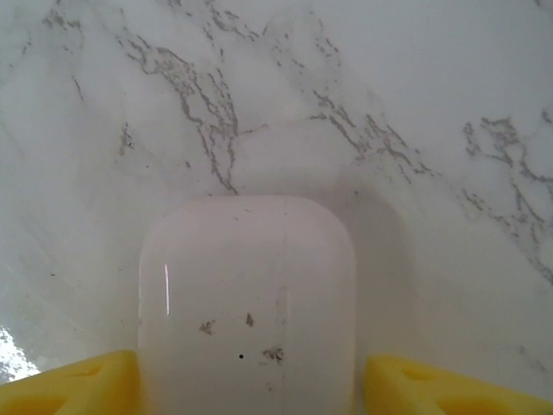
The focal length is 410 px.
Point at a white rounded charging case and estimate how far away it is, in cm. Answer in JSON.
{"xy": [245, 325], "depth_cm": 7.8}
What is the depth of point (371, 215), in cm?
9.5
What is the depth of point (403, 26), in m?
0.09
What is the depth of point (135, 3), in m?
0.10
